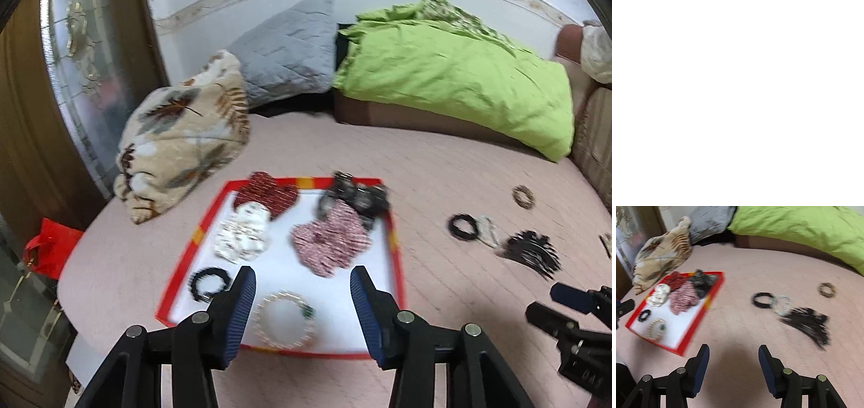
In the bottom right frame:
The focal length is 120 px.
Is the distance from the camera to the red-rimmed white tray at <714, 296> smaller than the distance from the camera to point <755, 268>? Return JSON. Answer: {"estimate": true}
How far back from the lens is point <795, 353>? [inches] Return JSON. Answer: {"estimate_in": 7}
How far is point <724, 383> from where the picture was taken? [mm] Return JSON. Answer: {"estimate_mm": 167}
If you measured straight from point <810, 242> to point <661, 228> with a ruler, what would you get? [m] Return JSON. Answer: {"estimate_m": 1.32}
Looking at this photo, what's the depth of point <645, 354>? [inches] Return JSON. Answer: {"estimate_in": 8}
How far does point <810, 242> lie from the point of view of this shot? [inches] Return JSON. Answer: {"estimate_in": 15}
